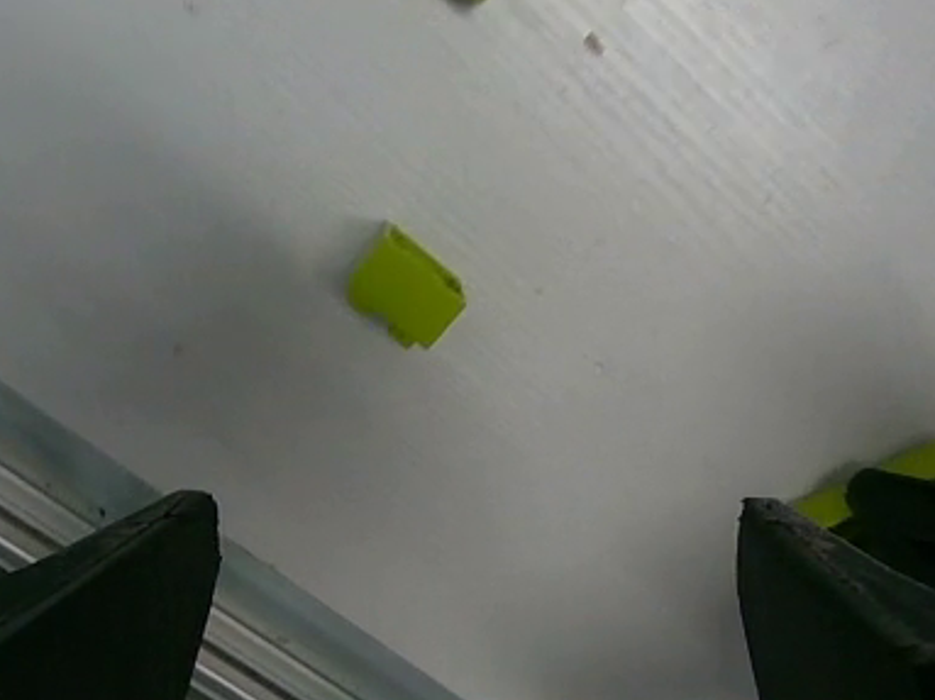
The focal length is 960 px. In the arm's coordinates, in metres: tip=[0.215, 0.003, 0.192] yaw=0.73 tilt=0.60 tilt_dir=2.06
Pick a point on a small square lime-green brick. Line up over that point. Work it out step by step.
Small square lime-green brick: at (404, 284)
Going straight down, the gripper lands at: (414, 321)
Gap right in the picture ≈ -0.002 m
Gap up in the picture ≈ 0.011 m
Picture right, in the arm's axes = (cos(yaw), sin(yaw)) = (cos(0.73), sin(0.73)) = (0.745, 0.667)
Picture up, in the arm's axes = (-sin(yaw), cos(yaw)) = (-0.667, 0.745)
Move = gap right * picture right + gap up * picture up = -0.002 * (0.745, 0.667) + 0.011 * (-0.667, 0.745) = (-0.009, 0.007) m
Goal = tip + move = (0.215, 0.003) + (-0.009, 0.007) = (0.206, 0.010) m
Length of the move = sqrt((-0.009)^2 + 0.007^2) = 0.011 m
Lined up before moving (within 0.02 m)? 0.011 < 0.02, so yes
